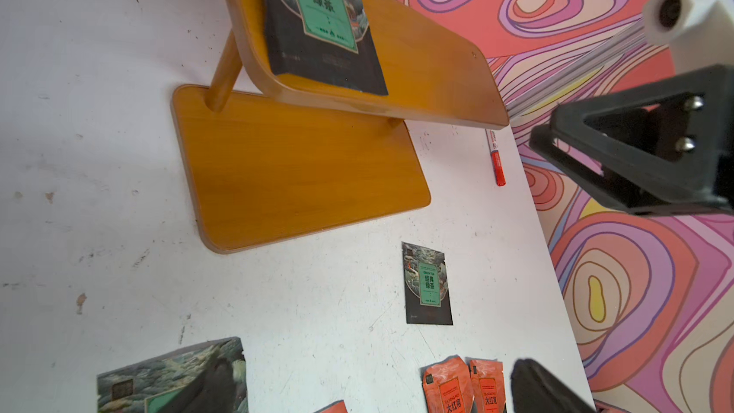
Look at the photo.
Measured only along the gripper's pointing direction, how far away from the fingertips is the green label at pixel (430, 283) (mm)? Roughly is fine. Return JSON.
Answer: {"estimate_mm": 227}
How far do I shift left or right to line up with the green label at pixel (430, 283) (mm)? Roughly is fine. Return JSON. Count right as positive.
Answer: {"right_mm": 73}
